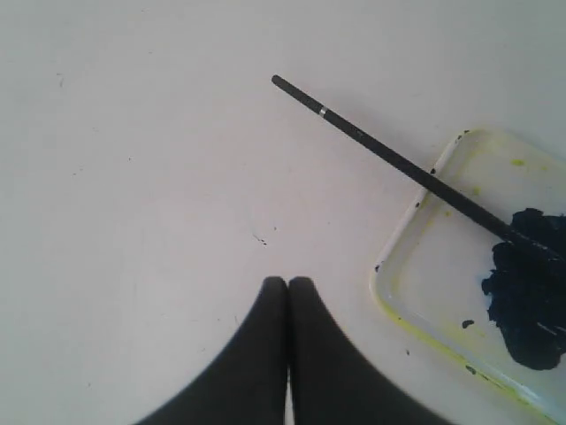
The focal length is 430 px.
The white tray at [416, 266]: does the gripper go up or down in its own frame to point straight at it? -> down
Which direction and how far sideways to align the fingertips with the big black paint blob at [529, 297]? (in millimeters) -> right by 198 millimeters
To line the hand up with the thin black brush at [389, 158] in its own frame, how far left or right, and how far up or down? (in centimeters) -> right by 9.0 centimeters, down by 3.1 centimeters
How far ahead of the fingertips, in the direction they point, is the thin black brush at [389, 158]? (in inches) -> 10.1 inches
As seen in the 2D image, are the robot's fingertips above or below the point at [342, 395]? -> above
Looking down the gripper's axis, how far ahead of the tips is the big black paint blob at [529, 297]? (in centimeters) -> 20.2 centimeters
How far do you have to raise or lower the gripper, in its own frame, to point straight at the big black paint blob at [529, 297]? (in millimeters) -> down by 132 millimeters
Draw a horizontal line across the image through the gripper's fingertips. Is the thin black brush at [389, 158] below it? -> no
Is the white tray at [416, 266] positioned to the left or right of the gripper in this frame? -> right
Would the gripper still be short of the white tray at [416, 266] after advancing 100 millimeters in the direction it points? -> yes
